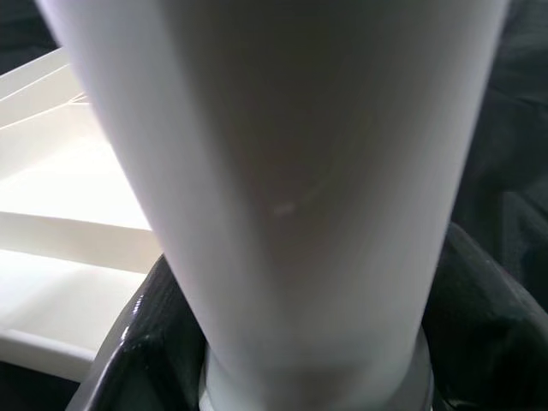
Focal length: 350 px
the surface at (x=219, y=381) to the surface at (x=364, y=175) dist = 4.5 cm
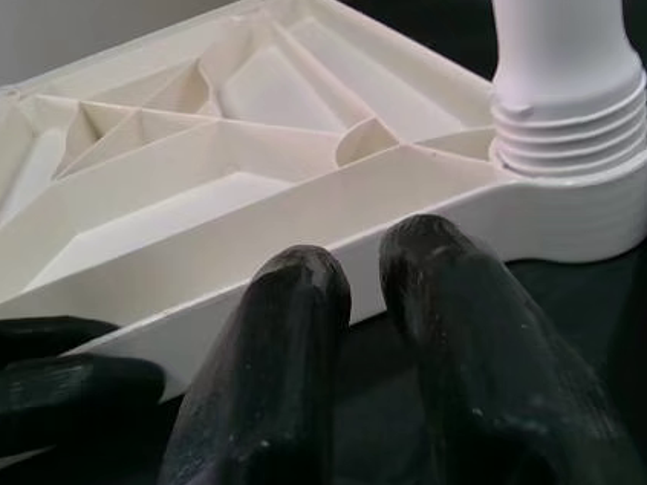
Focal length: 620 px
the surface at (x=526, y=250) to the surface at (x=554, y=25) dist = 7.1 cm
